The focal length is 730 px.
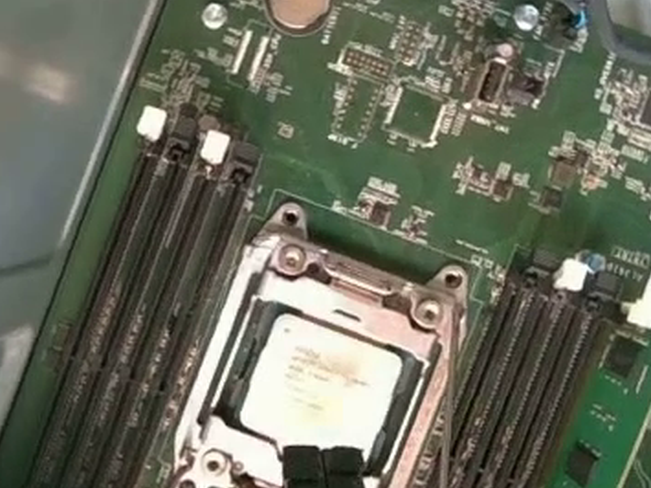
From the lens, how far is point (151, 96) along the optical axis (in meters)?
0.230

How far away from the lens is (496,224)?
9.39 inches

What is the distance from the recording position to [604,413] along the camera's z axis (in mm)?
224

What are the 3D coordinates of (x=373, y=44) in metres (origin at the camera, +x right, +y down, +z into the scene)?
(0.015, -0.064, 0.233)

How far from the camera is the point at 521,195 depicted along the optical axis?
0.782 feet

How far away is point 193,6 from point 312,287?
0.098 meters

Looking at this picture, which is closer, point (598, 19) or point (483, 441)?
point (598, 19)

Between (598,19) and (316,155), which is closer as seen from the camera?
(598,19)

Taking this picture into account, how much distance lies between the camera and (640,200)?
0.789 feet

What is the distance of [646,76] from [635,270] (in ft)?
0.207

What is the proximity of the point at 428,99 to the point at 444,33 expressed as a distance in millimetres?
22

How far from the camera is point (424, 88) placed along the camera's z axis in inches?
9.23

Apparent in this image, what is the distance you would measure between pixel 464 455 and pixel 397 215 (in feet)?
0.262

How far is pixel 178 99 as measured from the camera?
230mm

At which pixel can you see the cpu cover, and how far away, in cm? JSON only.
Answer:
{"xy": [428, 356], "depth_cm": 23.3}

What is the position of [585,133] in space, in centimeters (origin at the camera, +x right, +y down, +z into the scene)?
(8.4, -3.6, 23.8)

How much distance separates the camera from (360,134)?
234 mm
